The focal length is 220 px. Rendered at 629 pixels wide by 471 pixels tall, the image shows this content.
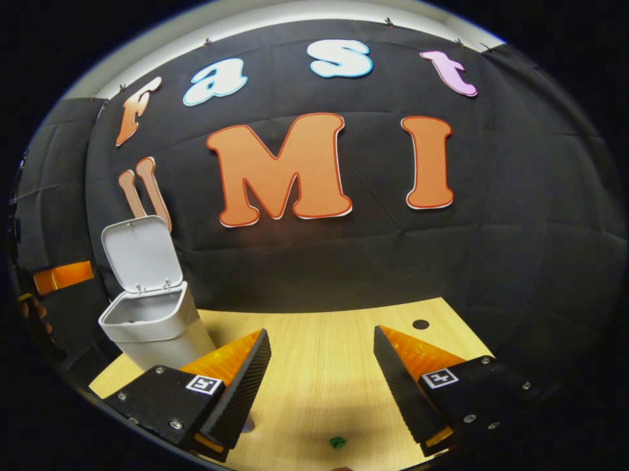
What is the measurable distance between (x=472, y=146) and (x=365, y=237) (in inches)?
18.18

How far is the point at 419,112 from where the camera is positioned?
0.416 metres

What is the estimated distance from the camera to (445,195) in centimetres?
47.5

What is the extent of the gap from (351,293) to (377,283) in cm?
7.7

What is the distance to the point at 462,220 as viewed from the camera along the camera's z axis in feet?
1.615

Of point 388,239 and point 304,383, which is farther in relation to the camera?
point 388,239

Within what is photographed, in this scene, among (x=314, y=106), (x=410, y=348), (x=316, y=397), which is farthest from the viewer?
(x=314, y=106)

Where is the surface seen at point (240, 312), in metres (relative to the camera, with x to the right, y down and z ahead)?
(-0.233, 0.272, 0.592)

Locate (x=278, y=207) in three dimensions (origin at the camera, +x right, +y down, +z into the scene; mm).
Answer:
(-86, -75, 490)

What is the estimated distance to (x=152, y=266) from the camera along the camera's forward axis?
355mm

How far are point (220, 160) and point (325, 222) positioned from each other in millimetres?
316

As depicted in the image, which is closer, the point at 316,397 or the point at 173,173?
the point at 316,397

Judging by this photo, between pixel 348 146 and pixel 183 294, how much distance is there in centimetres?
50.0

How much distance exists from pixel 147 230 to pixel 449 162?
29.50 inches

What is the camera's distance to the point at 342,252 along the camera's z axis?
525 millimetres

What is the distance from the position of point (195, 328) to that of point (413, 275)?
556 millimetres

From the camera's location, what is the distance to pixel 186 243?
0.528 meters

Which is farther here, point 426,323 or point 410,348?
point 426,323

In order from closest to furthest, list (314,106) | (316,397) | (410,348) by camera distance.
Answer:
(410,348)
(316,397)
(314,106)

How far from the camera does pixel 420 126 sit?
425 millimetres

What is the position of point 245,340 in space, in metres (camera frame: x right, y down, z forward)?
(-0.046, 0.078, 0.118)

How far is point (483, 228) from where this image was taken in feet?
1.630

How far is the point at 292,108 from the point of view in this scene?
424 mm
